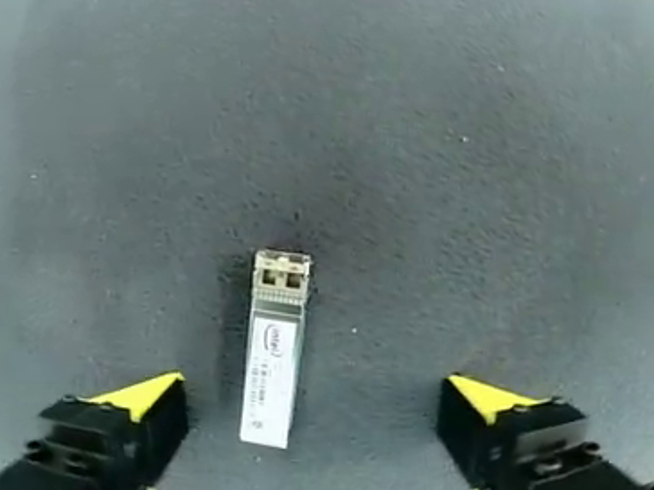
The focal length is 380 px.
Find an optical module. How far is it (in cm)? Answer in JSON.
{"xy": [273, 374], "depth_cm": 9.7}
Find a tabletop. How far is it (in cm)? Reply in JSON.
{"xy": [475, 92], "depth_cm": 10.3}
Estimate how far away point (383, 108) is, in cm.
10.5
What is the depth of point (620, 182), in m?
0.099
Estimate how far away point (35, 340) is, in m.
0.112
